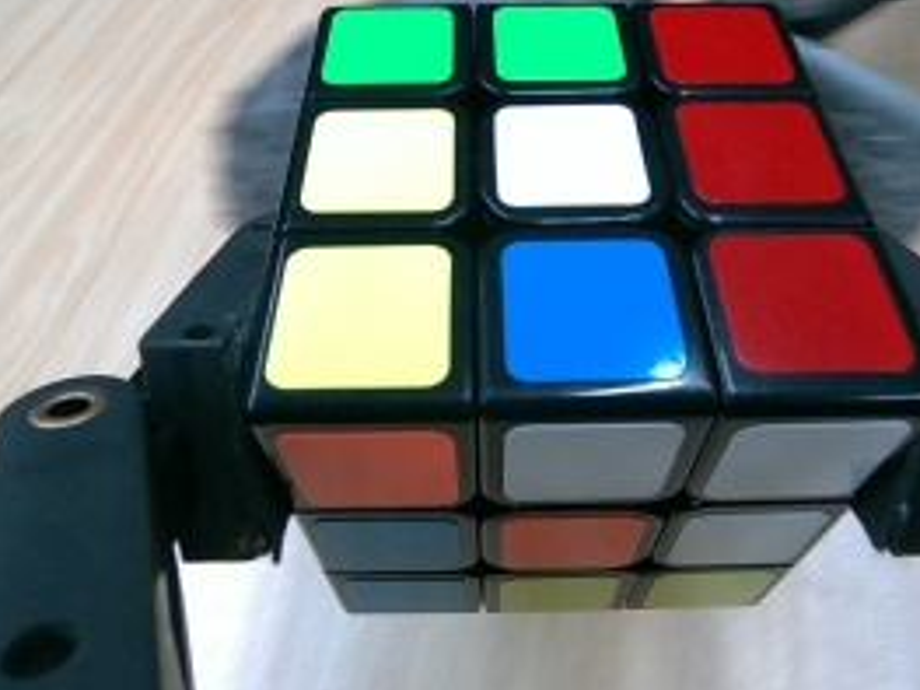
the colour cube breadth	6.2 centimeters
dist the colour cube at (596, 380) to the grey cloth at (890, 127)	7.4 centimeters
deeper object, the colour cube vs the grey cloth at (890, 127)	the grey cloth
